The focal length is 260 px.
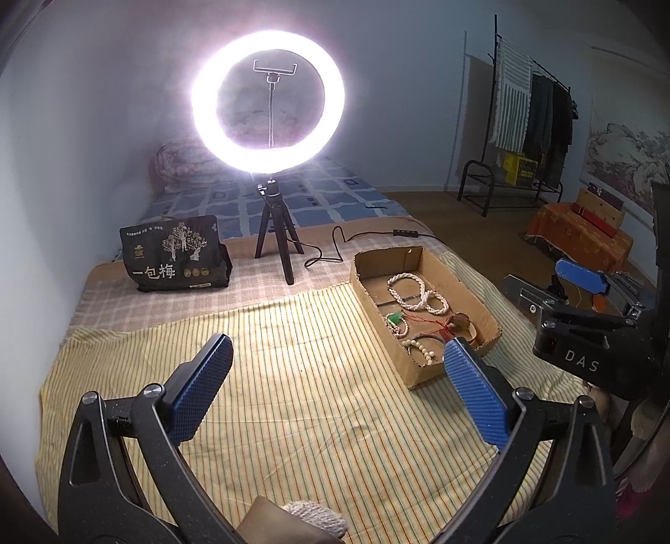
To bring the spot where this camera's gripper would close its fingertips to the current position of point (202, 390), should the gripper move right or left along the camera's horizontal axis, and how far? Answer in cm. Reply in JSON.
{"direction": "left", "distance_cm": 4.9}

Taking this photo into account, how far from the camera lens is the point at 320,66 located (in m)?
0.34

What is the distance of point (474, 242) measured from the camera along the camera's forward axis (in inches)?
55.20

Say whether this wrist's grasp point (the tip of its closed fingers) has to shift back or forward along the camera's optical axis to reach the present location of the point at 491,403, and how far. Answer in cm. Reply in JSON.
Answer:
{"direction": "back", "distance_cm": 6.4}

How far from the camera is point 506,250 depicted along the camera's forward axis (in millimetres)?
1339

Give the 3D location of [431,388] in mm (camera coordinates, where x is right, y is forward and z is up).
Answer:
(136, 320, -178)

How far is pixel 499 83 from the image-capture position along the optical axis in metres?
1.26

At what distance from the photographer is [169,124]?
3.491ft

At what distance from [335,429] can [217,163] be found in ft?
3.75

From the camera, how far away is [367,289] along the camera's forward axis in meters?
0.49

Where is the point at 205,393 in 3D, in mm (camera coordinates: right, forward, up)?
(-49, 79, -48)

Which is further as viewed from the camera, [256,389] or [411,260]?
[411,260]

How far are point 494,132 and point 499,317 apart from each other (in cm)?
175.6

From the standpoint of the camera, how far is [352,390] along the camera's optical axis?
12.69 inches

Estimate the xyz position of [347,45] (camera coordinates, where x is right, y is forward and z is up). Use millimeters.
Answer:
(74, 1247, 1443)

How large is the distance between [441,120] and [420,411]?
214.7 cm

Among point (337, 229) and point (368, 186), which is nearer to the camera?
point (337, 229)

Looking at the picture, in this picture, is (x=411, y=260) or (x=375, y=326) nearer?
(x=375, y=326)

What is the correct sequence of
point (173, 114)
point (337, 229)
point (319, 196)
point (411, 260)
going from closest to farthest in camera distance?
point (411, 260) → point (337, 229) → point (319, 196) → point (173, 114)

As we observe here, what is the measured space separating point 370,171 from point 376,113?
0.46m

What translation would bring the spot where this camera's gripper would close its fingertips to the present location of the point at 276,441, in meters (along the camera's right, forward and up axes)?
(-0.072, 0.123, -0.180)

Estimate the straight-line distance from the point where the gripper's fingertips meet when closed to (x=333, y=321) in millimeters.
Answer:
303

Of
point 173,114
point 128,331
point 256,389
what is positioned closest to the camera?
point 256,389

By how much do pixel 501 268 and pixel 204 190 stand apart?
1.53 meters

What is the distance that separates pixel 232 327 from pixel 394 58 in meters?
1.94

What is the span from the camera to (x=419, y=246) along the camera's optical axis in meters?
0.52

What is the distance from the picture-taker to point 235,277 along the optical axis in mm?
518
